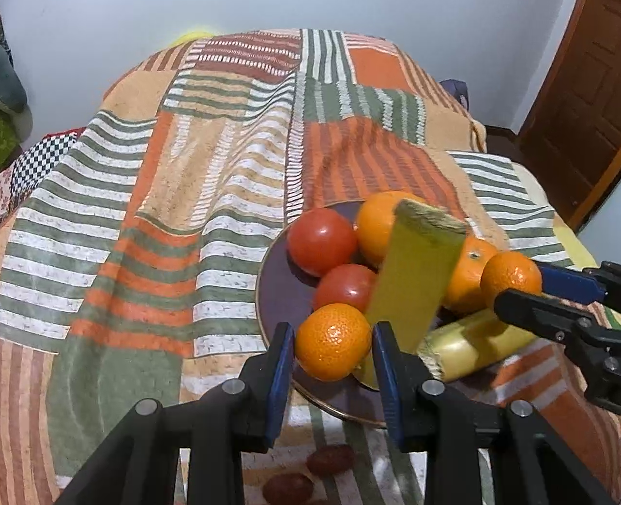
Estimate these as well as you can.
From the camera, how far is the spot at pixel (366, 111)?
About 36.0 cm.

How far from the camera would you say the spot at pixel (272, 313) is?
About 18.7 cm.

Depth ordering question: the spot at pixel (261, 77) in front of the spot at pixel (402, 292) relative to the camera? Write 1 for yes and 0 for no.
0

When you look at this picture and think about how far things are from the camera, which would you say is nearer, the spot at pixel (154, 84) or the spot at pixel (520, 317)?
The spot at pixel (520, 317).

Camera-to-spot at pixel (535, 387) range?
About 16.4 cm.

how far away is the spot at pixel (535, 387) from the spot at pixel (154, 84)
About 56.0 cm.

